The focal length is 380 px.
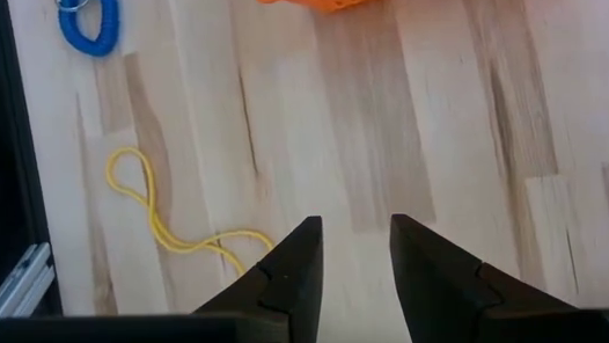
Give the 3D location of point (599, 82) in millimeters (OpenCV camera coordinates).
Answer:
(132, -40, 159)

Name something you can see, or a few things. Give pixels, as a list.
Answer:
- rubber band [154, 221]

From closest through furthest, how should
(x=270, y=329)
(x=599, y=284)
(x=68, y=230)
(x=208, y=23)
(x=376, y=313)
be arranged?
(x=270, y=329) < (x=599, y=284) < (x=376, y=313) < (x=208, y=23) < (x=68, y=230)

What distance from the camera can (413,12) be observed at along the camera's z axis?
0.617 feet

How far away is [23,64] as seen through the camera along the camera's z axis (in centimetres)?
29.3

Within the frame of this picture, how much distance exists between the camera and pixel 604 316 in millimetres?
36

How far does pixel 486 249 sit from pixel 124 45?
0.836ft

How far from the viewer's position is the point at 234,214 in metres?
0.232

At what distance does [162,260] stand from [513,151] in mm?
220

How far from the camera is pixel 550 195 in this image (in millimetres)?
168

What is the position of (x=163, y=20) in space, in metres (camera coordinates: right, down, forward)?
(-0.089, -0.096, 0.245)

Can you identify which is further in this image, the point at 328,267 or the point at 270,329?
the point at 328,267

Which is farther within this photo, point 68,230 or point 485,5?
point 68,230

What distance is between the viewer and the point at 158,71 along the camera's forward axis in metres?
0.248

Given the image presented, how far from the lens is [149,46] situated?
0.820 ft

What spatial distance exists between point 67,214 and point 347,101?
8.81 inches

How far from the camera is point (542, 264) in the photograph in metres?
0.171

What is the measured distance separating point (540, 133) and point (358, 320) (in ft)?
0.437
